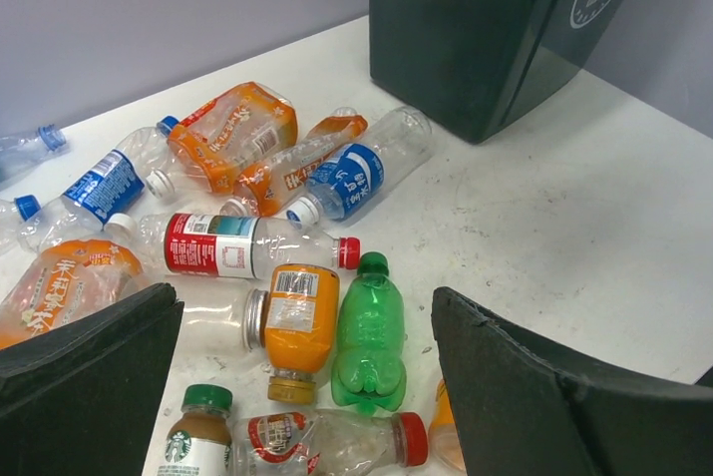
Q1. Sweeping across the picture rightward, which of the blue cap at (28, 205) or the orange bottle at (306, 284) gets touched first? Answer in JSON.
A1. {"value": "the blue cap"}

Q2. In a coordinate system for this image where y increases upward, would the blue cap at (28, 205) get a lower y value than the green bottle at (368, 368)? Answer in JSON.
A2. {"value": "no"}

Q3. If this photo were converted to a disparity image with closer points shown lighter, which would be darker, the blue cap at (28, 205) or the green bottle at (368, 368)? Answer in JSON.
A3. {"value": "the blue cap"}

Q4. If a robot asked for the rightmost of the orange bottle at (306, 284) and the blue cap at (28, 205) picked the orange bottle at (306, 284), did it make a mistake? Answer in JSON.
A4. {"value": "no"}

